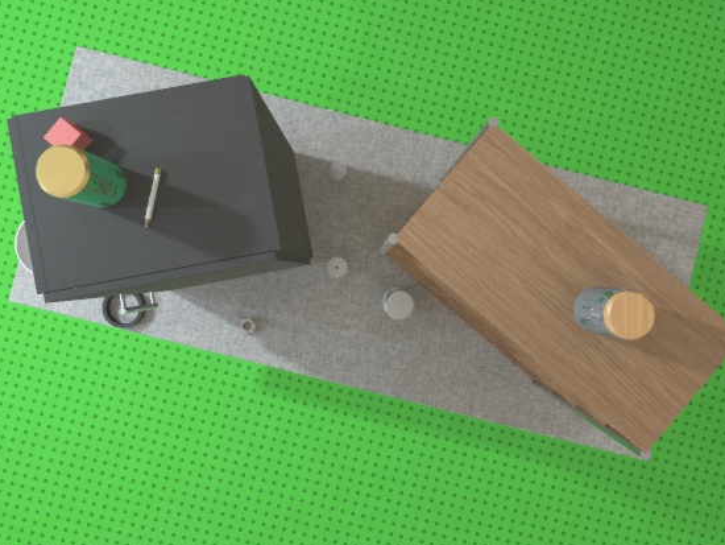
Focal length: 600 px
Q: What depth does the camera see the block at [67, 135] at, in feet?
A: 2.7
Q: Of the two, the can at [79, 176] and the surface at [121, 325], which one is farther back?
A: surface at [121, 325]
Q: Between the surface at [152, 296] and the surface at [137, 322], how much farther out is the latter, in feet?
A: 0.6
Q: What distance separates the surface at [303, 181] from the camera, in feet?
A: 4.6
